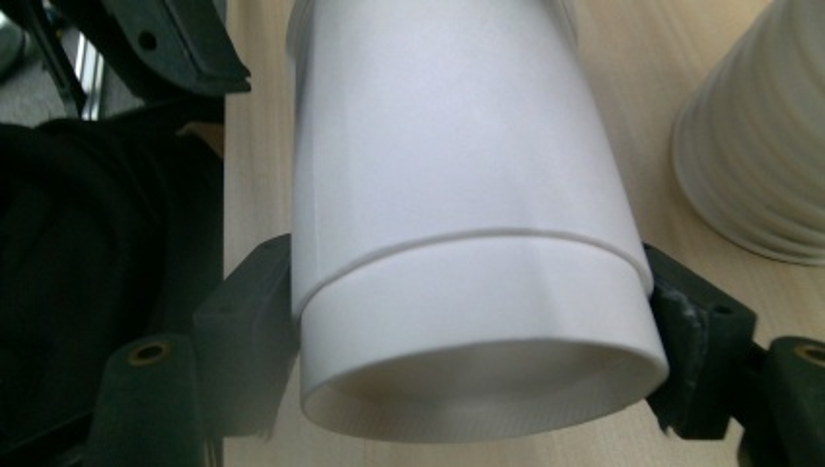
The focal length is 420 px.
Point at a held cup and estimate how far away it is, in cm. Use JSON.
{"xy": [757, 154], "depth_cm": 13.1}
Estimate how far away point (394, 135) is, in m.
0.061
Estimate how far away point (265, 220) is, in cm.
19.3
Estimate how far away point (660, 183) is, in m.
0.174
